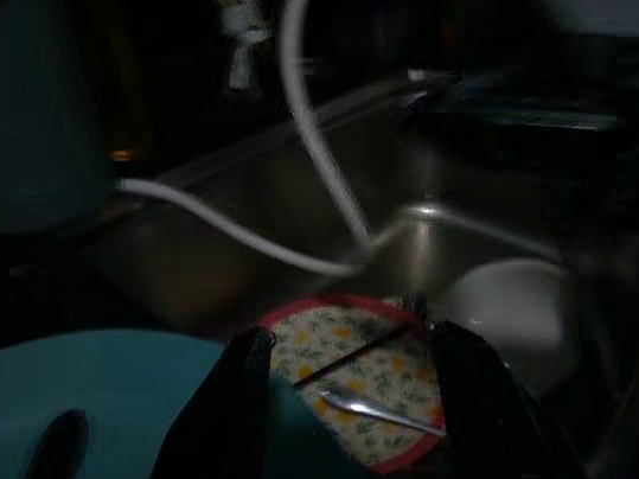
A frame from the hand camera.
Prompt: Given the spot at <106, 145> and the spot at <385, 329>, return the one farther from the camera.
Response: the spot at <385, 329>

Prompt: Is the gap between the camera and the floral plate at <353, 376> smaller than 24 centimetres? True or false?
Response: false

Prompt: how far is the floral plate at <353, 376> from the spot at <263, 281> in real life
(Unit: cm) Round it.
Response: approximately 14 centimetres

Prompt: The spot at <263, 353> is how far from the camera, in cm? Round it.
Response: approximately 10 centimetres

